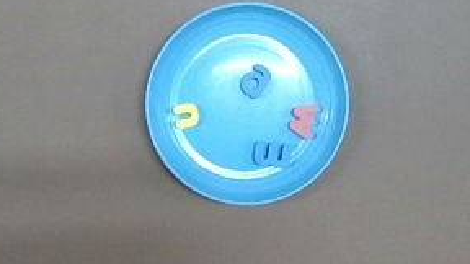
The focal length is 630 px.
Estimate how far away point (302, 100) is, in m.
0.629
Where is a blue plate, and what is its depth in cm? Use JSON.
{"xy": [245, 88], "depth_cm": 63.0}
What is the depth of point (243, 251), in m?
0.644
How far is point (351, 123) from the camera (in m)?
0.636
